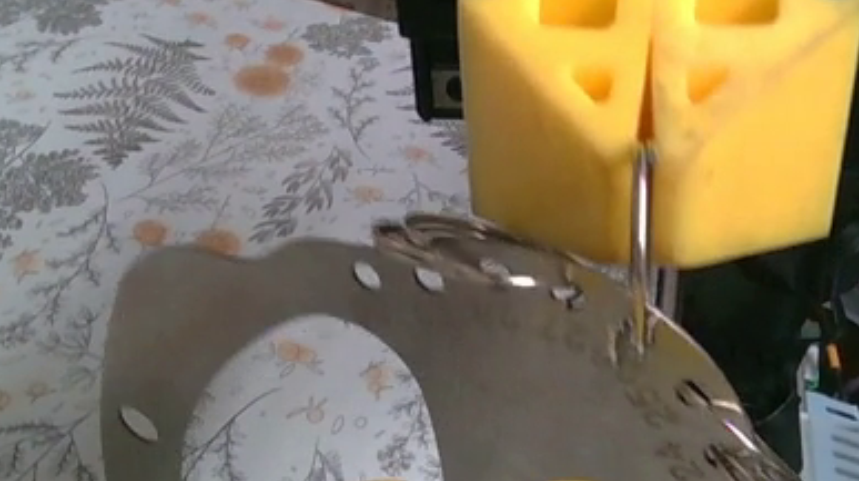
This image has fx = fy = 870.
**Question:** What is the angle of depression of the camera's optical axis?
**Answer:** Approximately 43°

